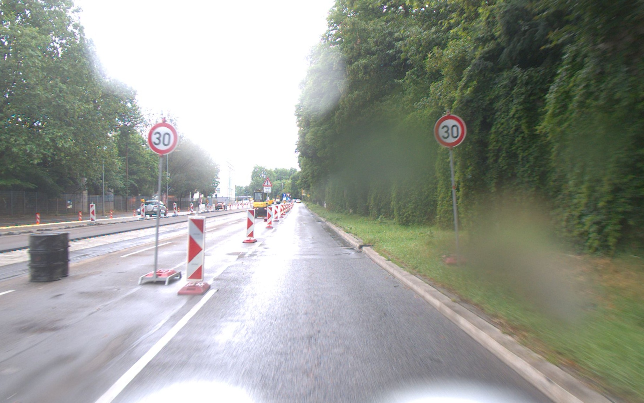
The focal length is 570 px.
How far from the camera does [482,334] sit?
631cm

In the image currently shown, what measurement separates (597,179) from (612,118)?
103cm

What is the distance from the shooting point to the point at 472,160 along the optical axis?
14.9 metres

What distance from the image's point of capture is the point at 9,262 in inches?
608

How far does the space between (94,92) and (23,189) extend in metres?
11.0

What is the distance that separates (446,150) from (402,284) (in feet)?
11.9

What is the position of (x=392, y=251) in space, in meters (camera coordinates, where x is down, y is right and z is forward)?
(1.30, 1.91, 15.37)

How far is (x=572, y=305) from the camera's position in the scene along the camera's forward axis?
6.89m

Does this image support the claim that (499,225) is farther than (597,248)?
Yes

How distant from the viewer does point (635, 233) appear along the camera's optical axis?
9.85 m

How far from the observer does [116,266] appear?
560 inches

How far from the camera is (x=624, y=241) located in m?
10.1

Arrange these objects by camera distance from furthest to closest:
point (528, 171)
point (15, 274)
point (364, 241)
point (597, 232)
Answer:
point (364, 241) > point (528, 171) > point (15, 274) > point (597, 232)

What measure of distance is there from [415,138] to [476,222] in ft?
38.2

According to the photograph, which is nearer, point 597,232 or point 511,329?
point 511,329

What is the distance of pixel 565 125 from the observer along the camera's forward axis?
1106 cm

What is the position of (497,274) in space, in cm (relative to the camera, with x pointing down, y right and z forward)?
(117, 295, 950)

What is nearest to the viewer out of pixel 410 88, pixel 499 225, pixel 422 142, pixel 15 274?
pixel 15 274

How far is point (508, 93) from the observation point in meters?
14.4

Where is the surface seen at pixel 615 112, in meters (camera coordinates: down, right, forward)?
(-1.51, 5.21, 10.02)

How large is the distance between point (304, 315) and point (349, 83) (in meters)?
30.7

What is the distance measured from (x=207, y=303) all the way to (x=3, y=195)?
2043 inches

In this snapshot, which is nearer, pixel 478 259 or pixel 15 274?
pixel 478 259
